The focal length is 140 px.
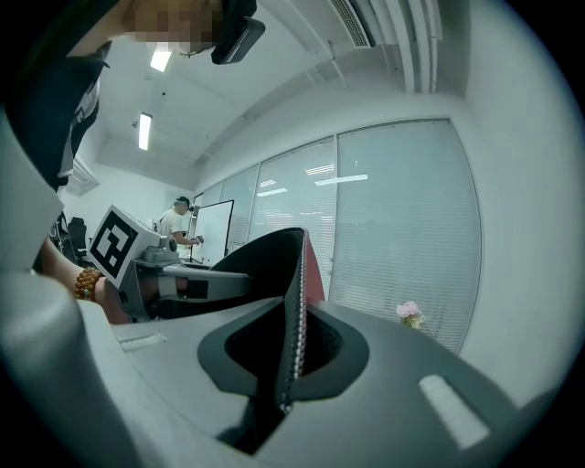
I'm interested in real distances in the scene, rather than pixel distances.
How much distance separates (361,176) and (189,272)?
1.197 meters

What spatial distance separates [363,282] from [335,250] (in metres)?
0.318

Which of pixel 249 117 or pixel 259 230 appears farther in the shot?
pixel 249 117

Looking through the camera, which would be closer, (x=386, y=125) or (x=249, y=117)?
(x=386, y=125)

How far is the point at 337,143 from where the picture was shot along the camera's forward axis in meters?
1.155

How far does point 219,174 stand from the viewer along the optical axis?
2.640m

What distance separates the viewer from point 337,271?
1004mm

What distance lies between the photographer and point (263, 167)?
1.760 meters

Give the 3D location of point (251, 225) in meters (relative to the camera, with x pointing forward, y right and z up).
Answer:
(1.705, -0.492, 0.057)

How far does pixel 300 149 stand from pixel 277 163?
13.40 inches

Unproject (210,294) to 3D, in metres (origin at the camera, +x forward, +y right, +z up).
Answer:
(0.128, -0.086, -0.070)

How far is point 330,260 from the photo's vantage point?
1.046m

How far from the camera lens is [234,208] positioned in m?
2.027

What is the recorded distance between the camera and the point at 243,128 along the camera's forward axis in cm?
239.5

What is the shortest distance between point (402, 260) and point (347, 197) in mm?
613

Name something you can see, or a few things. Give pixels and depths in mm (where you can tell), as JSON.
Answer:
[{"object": "pink flower", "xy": [407, 313], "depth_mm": 387}, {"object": "distant person", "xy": [178, 224]}]

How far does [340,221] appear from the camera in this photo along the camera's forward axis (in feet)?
3.455

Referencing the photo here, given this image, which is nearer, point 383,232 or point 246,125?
point 383,232
